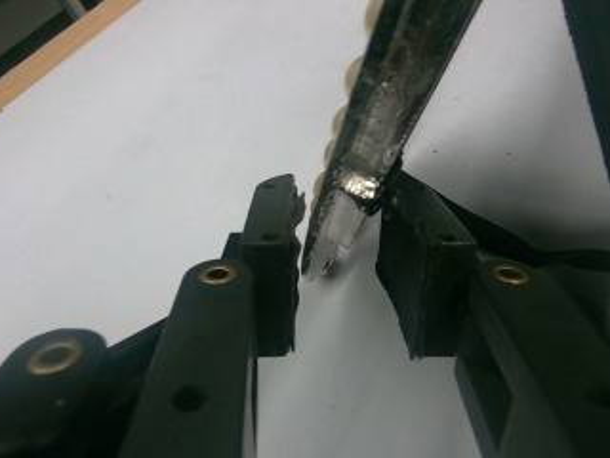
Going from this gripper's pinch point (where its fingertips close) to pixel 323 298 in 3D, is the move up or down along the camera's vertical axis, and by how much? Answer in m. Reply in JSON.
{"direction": "down", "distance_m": 0.031}

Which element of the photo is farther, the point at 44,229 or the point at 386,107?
the point at 44,229

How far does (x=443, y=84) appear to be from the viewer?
21.1cm

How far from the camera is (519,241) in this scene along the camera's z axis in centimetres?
14.5

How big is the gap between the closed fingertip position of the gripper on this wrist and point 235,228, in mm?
86

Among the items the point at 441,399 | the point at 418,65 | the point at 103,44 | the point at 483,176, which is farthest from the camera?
the point at 103,44

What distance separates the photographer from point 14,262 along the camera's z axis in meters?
0.204

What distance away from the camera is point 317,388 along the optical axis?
13.7cm

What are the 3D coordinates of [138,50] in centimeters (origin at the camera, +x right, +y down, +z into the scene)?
(-12.2, -13.1, 30.4)

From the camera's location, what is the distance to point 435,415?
0.125 metres

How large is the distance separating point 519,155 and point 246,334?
157 millimetres

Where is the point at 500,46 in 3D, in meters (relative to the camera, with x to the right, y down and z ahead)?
(0.105, -0.098, 0.219)

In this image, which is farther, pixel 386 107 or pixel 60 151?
pixel 60 151

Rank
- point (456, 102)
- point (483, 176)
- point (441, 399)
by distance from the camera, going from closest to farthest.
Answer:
point (441, 399) < point (483, 176) < point (456, 102)

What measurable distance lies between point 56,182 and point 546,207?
24.5 cm

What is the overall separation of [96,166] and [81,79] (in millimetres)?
106

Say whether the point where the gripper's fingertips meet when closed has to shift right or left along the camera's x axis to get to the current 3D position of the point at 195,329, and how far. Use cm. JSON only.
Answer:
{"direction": "left", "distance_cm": 2.4}

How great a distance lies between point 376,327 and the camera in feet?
0.476

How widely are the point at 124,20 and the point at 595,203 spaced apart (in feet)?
1.180

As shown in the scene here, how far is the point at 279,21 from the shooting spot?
0.286 meters

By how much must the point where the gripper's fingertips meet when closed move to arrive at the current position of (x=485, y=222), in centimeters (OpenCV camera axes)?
(6.2, 0.2, 4.8)

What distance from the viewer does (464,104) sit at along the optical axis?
19.9cm

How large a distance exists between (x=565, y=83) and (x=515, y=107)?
0.028 metres

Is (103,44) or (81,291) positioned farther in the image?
(103,44)

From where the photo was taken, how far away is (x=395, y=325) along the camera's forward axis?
0.472 feet

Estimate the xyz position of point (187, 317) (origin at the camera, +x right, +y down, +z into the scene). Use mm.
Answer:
(-19, 14, 67)

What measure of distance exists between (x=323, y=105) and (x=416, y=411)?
0.157 metres
